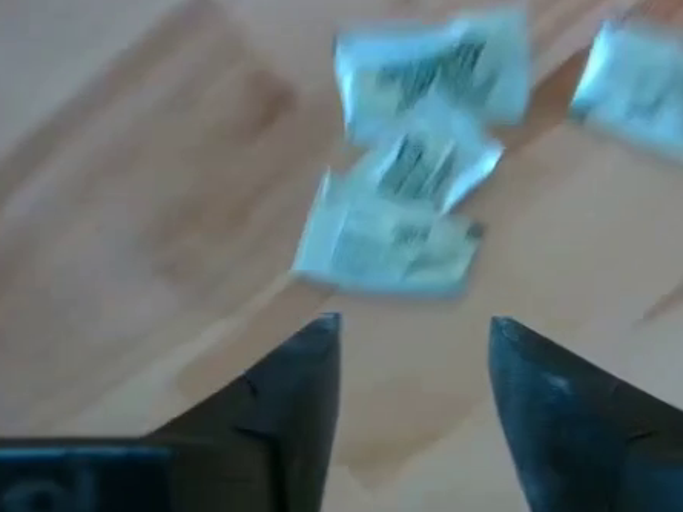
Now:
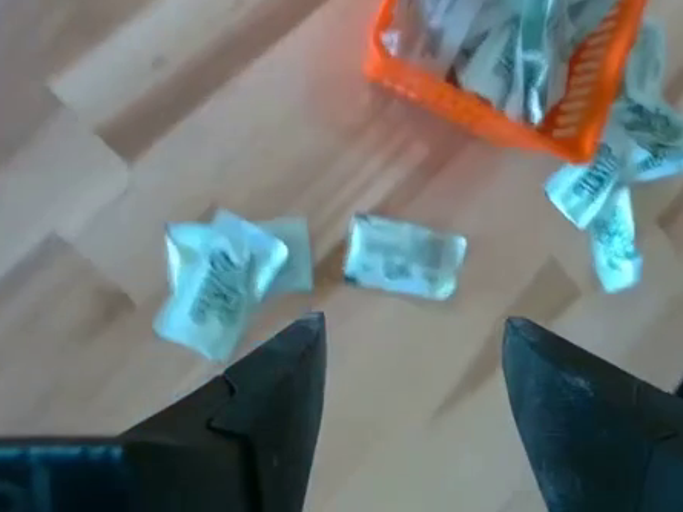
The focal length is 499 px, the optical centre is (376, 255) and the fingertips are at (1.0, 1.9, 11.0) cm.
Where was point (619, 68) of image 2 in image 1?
out of view
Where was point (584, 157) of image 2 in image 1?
out of view
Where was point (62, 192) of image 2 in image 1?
out of view
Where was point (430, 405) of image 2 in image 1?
[646, 305]
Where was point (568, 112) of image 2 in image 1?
out of view
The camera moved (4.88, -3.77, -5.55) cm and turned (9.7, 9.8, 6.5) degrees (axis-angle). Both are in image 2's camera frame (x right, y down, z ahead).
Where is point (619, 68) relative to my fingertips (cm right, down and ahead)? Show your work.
In image 1: out of view, so can't triangulate
Depth by eye ≈ 22.9 cm
Right of the camera ≈ 11.3 cm
Down from the camera ≈ -8.7 cm
Offset = (right, down, depth) − fingertips = (11.3, -8.7, 22.9) − (1.0, 1.9, 11.0) = (10.3, -10.6, 11.9) cm
Between the fingers? no
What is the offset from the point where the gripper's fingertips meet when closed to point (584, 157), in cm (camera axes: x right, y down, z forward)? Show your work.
In image 1: out of view, so can't triangulate
Depth by eye ≈ 22.1 cm
Right of the camera = (x − centre x) × depth ÷ focal length = (584 − 376) × 22.1 ÷ 499 = 9.2 cm
Down from the camera = (y − centre y) × depth ÷ focal length = (157 − 255) × 22.1 ÷ 499 = -4.3 cm
Offset = (right, down, depth) − fingertips = (9.2, -4.3, 22.1) − (1.0, 1.9, 11.0) = (8.2, -6.2, 11.1) cm
Between the fingers? no
